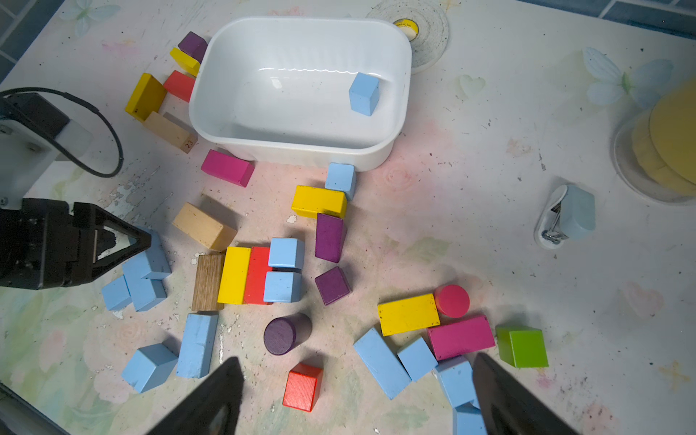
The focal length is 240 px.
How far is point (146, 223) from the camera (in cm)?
32.2
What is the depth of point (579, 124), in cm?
30.5
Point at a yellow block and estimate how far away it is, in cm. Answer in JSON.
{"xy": [407, 314], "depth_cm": 25.5}
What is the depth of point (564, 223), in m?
0.239
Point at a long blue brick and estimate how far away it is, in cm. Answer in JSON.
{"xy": [388, 370], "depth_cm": 24.4}
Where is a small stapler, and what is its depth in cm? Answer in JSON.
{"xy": [566, 221], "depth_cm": 23.7}
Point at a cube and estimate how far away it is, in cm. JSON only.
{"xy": [148, 369], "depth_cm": 25.2}
